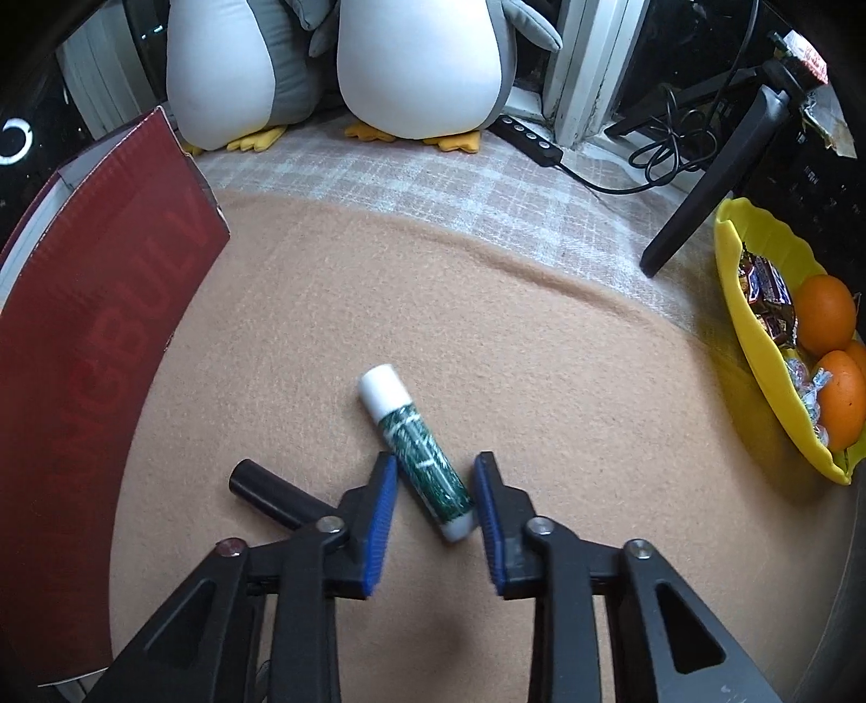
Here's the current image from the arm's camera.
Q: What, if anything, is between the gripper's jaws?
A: A small green and white tube is between the jaws.
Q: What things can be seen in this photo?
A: There are two penguin plush toys, a box, a small tube, a black cylinder, a dish of oranges and sweets, a black stand and a cable with a small controller.
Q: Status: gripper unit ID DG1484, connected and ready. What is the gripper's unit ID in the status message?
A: DG1484
Q: Test: the white cap at (x=385, y=391) width greater than 3.2 cm? Answer yes or no.
A: No
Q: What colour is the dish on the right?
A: Yellow
